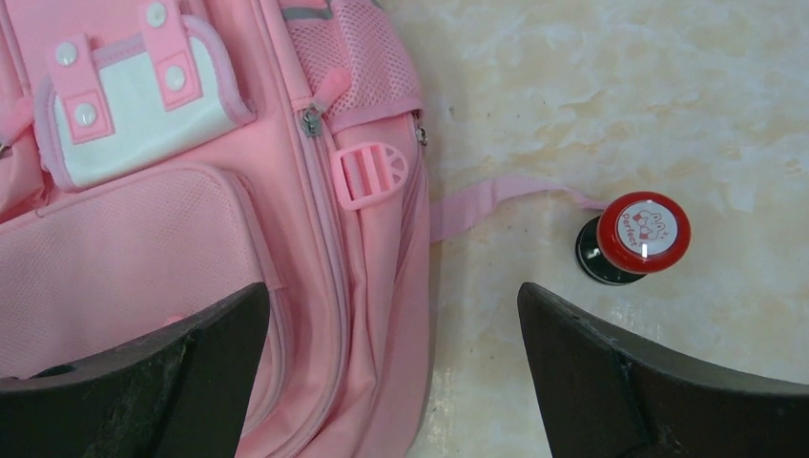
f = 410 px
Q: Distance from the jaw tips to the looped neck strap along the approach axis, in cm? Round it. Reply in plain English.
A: I don't see any looped neck strap in this image.
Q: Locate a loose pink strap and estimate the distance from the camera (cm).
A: (496,200), 27 centimeters
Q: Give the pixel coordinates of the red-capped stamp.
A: (638,234)
